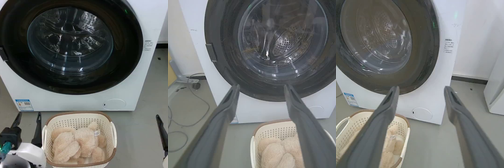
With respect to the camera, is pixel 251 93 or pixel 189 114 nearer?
pixel 251 93

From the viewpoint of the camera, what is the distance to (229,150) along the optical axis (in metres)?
0.593

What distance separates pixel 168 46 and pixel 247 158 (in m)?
1.037

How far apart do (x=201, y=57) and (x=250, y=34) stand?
19.8cm

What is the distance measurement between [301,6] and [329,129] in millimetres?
629

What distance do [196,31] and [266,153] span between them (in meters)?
0.516

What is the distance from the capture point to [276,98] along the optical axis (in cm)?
48.5

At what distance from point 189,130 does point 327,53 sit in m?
0.835

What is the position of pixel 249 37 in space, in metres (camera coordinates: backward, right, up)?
(-0.414, -0.011, 0.169)

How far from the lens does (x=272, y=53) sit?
0.459 m

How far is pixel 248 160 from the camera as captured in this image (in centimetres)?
54.3

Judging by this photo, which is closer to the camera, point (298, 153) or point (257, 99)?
point (298, 153)

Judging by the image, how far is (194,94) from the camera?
1.003 m

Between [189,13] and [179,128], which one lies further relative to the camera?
[179,128]

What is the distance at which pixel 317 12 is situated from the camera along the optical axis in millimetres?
333

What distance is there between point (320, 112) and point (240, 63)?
0.505 meters

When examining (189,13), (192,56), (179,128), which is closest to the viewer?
(189,13)

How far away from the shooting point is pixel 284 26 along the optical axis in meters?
0.391

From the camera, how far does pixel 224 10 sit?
0.325 metres

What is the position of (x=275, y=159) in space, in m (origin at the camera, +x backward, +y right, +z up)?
(-0.419, 0.088, -0.282)

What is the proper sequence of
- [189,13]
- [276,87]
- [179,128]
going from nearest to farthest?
[189,13]
[276,87]
[179,128]

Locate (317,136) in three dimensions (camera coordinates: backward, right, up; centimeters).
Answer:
(-5.3, 3.2, -2.6)

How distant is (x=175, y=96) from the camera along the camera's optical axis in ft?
3.359
